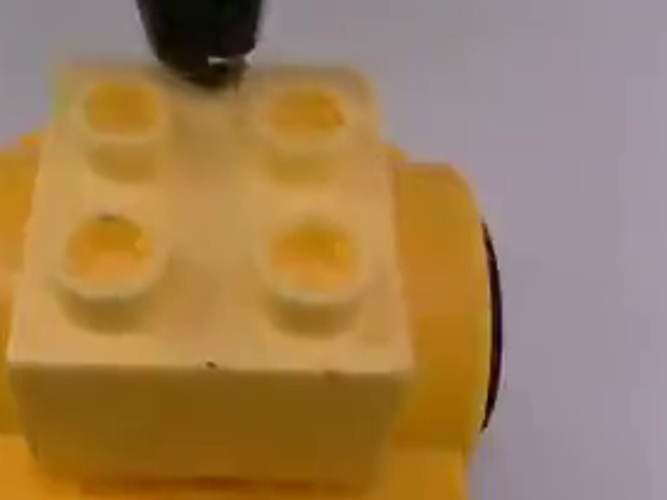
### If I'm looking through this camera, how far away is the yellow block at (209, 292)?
77mm

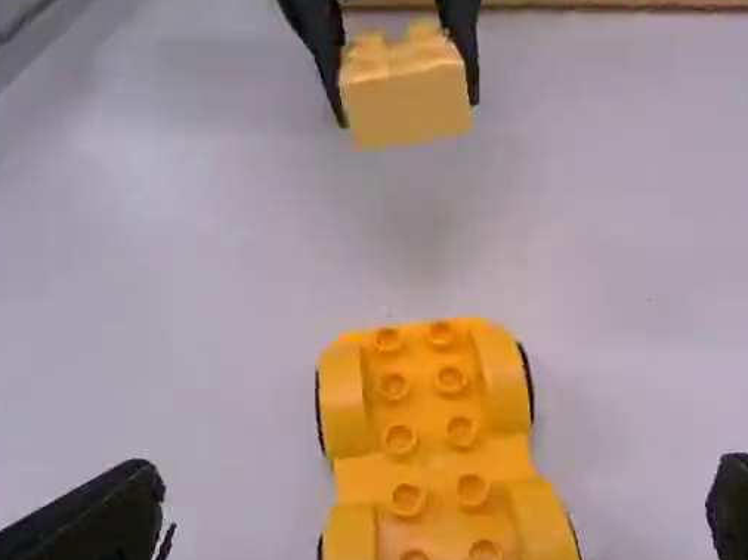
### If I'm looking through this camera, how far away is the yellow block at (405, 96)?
147mm

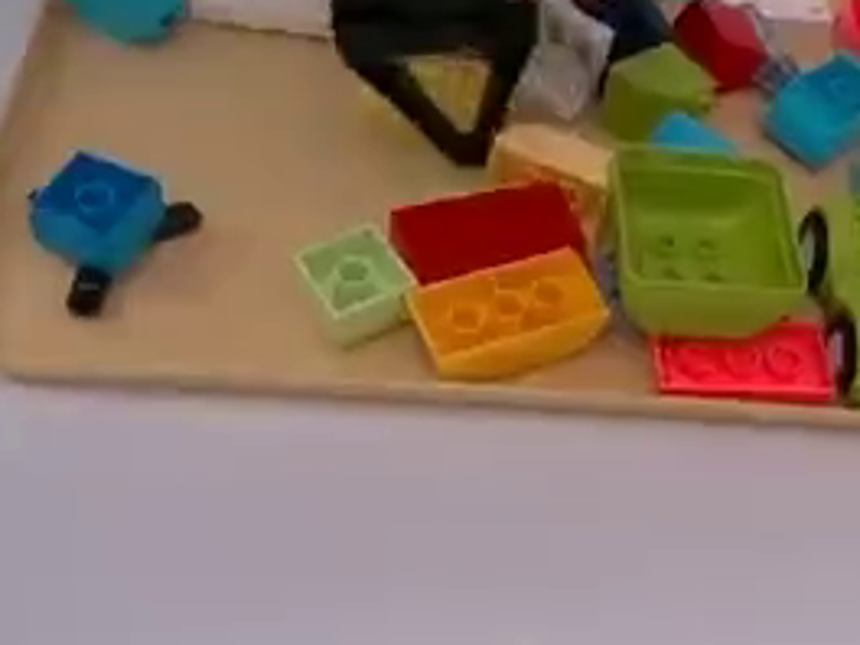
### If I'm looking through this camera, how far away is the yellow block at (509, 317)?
433mm

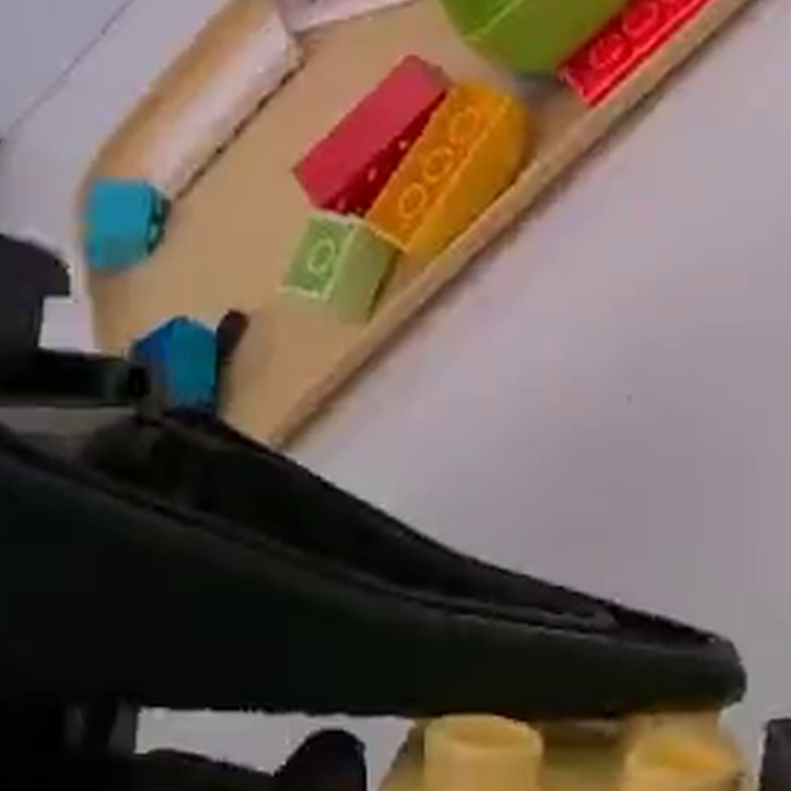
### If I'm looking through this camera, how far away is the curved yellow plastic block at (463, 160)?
394mm

